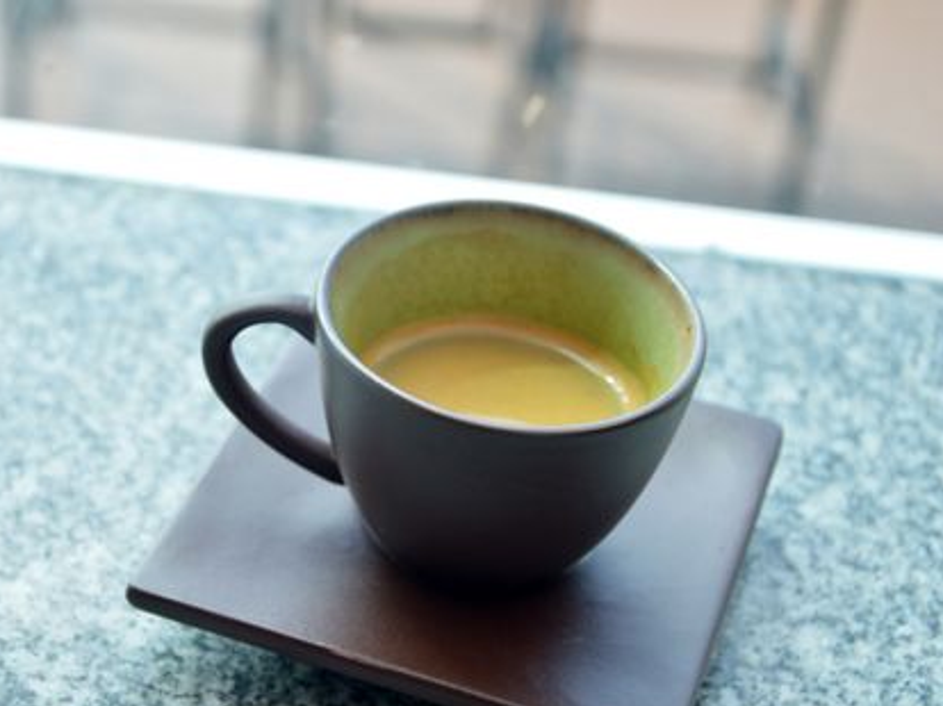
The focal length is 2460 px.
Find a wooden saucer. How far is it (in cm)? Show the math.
Position in the image: (456, 645)
Edge pixels: (146, 563), (725, 604)
Size in the image = √((725 - 146)² + (604 - 563)²) = 580 px
Actual size ≈ 12.6 cm
Depth = focal length · actual size / size in the image = 2460 · 12.6 / 580 = 53.4 cm
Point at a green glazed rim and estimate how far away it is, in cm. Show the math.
Position in the image: (570, 233)
Edge pixels: (329, 269), (702, 333)
Size in the image = √((702 - 329)² + (333 - 269)²) = 378 px
Actual size ≈ 8.3 cm
Depth = focal length · actual size / size in the image = 2460 · 8.3 / 378 = 54.0 cm
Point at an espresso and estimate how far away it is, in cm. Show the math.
Position in the image: (504, 370)
Edge pixels: (363, 351), (643, 392)
Size in the image = √((643 - 363)² + (392 - 351)²) = 283 px
Actual size ≈ 6.4 cm
Depth = focal length · actual size / size in the image = 2460 · 6.4 / 283 = 55.6 cm
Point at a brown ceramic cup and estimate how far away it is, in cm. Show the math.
Position in the image: (463, 458)
Edge pixels: (217, 390), (695, 381)
Size in the image = √((695 - 217)² + (390 - 381)²) = 478 px
Actual size ≈ 10.2 cm
Depth = focal length · actual size / size in the image = 2460 · 10.2 / 478 = 52.5 cm
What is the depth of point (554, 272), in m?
0.556
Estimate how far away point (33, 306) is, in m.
0.639
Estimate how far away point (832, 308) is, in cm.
65.8
